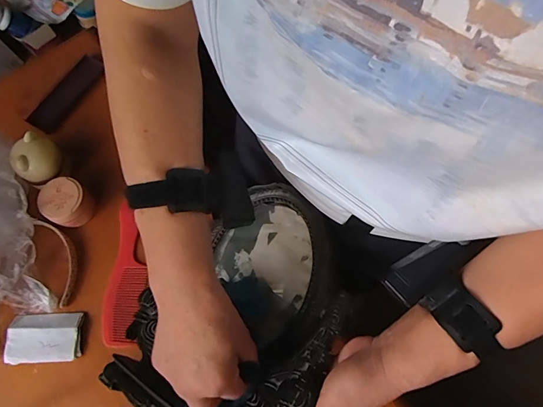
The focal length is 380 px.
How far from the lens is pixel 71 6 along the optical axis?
0.84 meters

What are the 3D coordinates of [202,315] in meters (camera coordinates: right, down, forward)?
(-0.058, 0.093, 0.315)

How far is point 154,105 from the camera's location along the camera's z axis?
299 mm

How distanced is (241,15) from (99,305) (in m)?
0.44

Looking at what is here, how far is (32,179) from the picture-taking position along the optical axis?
542mm

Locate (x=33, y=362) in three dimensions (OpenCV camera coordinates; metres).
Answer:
(-0.310, 0.207, 0.484)

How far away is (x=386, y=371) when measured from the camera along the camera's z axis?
32.5 centimetres

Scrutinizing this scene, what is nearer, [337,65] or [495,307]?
[337,65]

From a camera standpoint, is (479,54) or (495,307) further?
(495,307)

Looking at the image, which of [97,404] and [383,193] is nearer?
[383,193]

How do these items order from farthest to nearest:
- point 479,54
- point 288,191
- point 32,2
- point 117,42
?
point 32,2 → point 288,191 → point 117,42 → point 479,54

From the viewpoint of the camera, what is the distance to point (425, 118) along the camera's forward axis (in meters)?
0.19

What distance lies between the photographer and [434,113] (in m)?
0.18

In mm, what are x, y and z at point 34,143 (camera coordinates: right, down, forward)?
(-334, -85, 525)

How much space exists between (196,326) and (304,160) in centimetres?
16.4

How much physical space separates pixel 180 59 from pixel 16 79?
528mm

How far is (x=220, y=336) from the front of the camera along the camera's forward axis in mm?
319

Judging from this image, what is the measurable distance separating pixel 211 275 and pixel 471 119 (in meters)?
0.23

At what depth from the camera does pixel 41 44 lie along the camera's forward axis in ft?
2.81

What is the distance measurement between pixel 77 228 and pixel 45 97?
25.1 centimetres

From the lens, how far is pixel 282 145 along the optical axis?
1.046 ft

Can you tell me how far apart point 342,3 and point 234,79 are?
0.382 ft

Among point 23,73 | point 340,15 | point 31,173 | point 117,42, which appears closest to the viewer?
point 340,15
